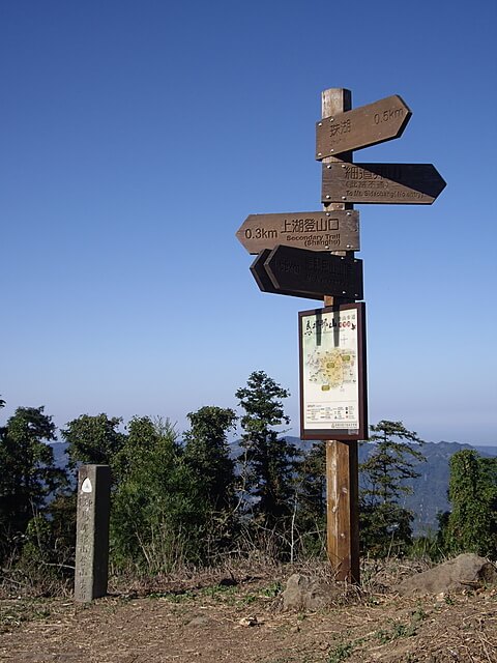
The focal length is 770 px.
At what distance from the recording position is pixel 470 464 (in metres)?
18.2

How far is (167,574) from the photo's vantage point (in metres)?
8.09

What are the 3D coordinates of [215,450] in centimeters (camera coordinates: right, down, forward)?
(-86, 312, 2025)

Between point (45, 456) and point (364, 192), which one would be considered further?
point (45, 456)

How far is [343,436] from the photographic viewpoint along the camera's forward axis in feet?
20.1

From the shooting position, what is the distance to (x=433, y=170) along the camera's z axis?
6.71 metres

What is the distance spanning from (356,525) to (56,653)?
250cm

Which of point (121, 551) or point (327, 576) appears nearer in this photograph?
point (327, 576)

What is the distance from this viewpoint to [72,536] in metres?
17.5

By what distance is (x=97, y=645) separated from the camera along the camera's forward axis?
5555 millimetres

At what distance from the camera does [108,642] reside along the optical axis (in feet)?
18.4

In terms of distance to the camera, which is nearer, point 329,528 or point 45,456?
point 329,528

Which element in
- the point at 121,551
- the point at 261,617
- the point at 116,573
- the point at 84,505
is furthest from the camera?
the point at 121,551

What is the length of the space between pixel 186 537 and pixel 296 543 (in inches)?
61.8

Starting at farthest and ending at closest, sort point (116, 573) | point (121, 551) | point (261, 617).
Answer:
point (121, 551) > point (116, 573) > point (261, 617)

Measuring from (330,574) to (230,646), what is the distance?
123 cm

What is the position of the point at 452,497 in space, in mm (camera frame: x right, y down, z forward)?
(4823, 3919, 18141)

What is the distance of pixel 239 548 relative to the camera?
8.58m

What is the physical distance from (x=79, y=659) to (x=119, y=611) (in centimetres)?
131

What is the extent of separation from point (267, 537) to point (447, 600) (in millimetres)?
3503

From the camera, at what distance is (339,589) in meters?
5.97

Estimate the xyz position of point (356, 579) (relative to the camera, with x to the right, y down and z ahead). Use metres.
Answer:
(0.87, 1.99, 6.18)

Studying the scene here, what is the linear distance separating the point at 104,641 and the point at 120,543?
201 inches
